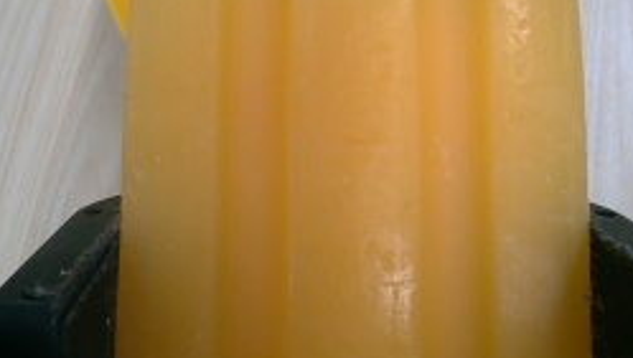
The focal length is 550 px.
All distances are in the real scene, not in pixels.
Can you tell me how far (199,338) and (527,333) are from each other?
4.6 cm

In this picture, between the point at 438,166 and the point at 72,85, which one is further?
the point at 72,85

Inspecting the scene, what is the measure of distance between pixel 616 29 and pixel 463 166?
153 mm

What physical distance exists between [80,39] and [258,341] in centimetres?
17.6

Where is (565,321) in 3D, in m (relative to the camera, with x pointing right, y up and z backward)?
(0.035, -0.020, -0.078)

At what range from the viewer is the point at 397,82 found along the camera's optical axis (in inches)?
3.09

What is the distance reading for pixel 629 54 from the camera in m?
0.195

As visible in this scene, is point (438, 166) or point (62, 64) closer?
point (438, 166)

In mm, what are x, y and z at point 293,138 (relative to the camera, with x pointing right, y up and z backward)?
(-3, 6, -78)

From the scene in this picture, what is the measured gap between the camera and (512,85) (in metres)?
0.080

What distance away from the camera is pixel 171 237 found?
0.078 m

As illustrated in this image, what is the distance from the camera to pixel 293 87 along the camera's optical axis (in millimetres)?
79

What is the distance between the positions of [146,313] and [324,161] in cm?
3.3

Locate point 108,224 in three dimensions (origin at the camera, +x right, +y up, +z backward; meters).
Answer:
(-0.031, -0.007, -0.082)

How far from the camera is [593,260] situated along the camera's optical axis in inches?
3.20

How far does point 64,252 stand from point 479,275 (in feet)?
0.188

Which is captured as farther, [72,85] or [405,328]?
[72,85]

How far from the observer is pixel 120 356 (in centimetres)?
7.7

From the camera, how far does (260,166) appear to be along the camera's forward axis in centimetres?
7.9

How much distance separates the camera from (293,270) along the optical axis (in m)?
0.076
